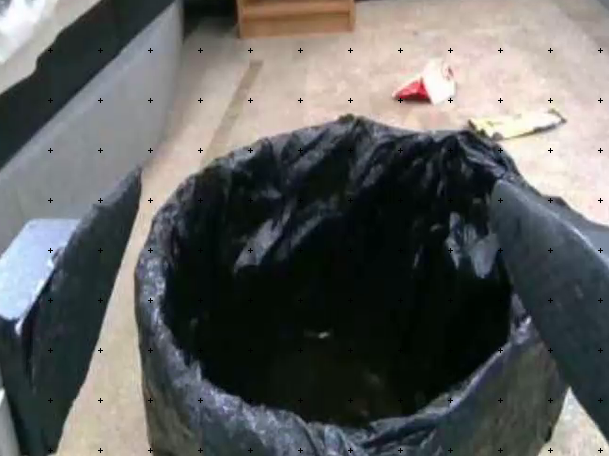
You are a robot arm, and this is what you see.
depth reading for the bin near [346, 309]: 461 mm
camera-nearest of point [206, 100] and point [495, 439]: point [495, 439]
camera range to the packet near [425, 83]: 1109 mm
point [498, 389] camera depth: 215 mm
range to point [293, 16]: 1554 mm
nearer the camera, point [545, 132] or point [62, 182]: point [62, 182]
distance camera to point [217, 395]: 221 mm
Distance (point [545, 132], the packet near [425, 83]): 272 mm
